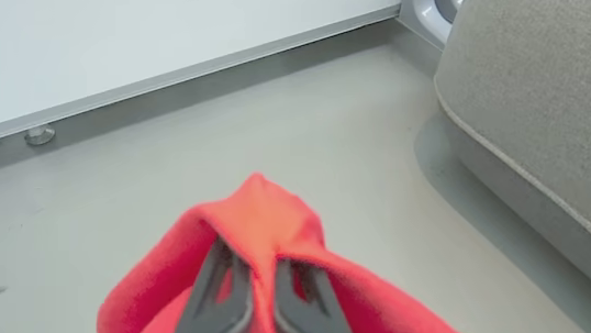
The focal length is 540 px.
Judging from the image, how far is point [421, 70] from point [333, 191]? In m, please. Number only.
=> 0.293
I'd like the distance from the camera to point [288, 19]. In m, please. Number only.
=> 0.734
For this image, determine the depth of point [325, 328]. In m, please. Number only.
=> 0.075
